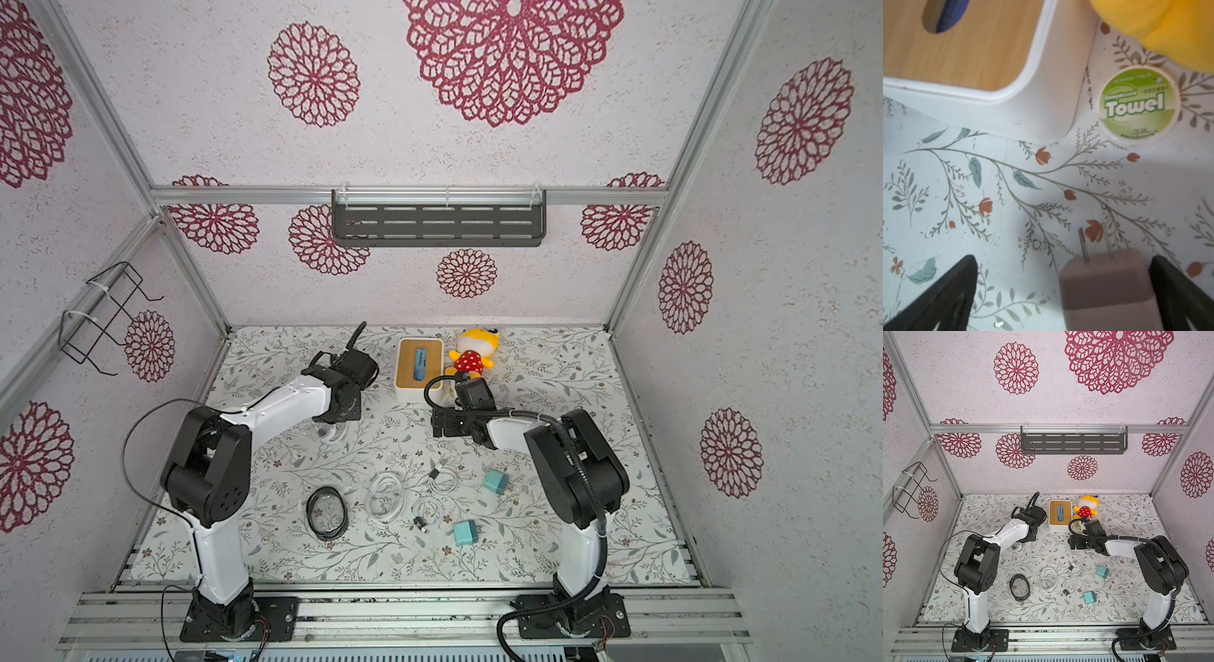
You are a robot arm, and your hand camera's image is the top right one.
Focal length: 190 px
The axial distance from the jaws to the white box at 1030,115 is 0.023 m.
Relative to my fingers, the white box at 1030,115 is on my left.
